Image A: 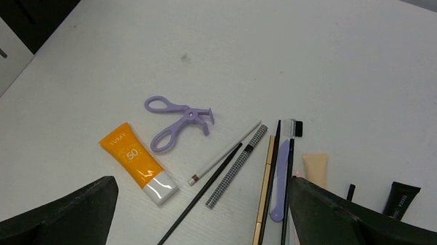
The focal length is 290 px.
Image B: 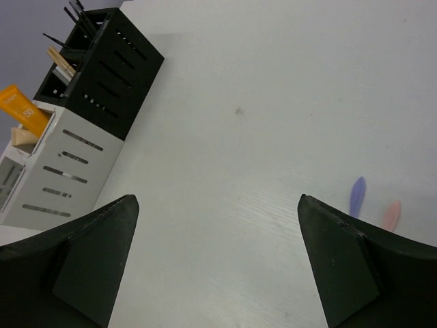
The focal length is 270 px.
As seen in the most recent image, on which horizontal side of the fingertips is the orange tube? left
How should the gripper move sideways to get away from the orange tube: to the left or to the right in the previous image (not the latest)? right
